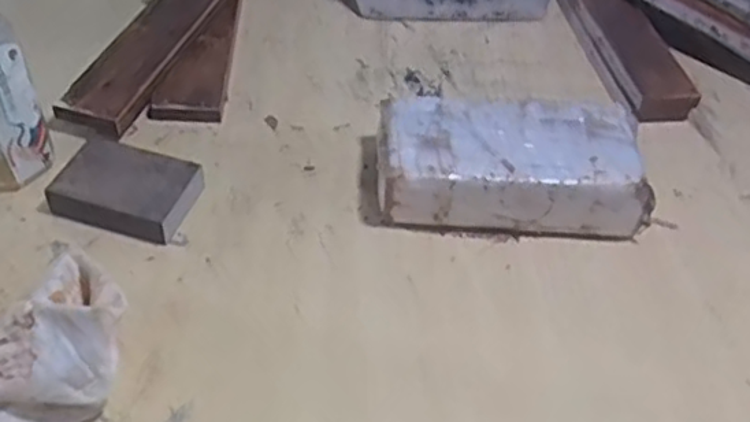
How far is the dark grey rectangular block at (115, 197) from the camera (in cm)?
60.3
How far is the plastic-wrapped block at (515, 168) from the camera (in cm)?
62.9
